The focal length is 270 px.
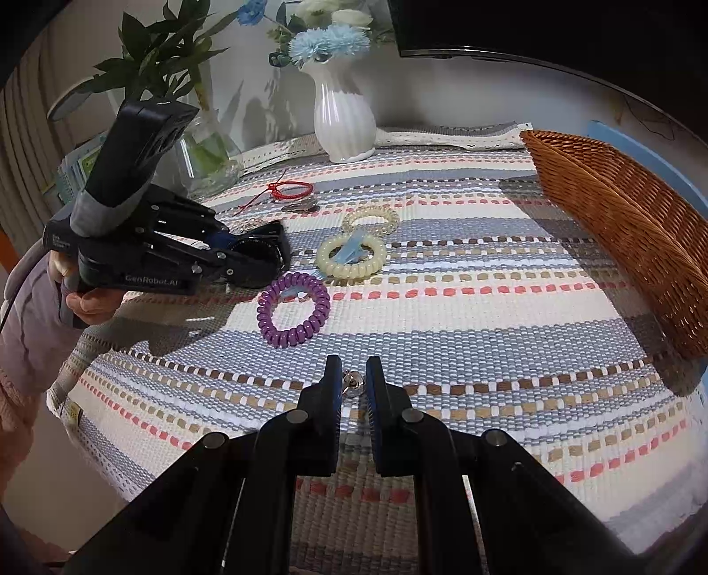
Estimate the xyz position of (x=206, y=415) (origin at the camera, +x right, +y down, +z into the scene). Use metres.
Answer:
(-0.092, 0.076, 0.141)

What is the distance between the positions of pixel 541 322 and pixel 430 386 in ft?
0.270

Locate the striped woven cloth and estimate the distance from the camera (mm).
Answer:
[464, 319], 155 mm

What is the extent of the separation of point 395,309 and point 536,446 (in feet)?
0.387

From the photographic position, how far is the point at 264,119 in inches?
17.77

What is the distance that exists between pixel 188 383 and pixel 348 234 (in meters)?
0.170

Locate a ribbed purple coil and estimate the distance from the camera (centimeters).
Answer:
(293, 316), 18.7 centimeters

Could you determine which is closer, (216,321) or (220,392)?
(220,392)

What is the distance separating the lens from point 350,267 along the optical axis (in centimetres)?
18.6

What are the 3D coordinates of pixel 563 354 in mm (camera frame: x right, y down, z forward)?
(122, 34, 120)

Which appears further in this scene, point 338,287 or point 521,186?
point 521,186

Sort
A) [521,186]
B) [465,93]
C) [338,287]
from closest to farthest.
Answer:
[338,287]
[521,186]
[465,93]

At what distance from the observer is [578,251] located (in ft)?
0.551

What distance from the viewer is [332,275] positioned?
205 mm

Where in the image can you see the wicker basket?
[619,230]

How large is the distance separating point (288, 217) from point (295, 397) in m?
0.211

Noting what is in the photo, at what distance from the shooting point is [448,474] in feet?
0.168

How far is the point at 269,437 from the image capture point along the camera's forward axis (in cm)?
6.5

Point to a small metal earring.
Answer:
(352, 383)

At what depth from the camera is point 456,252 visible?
196 mm

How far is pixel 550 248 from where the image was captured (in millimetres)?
178
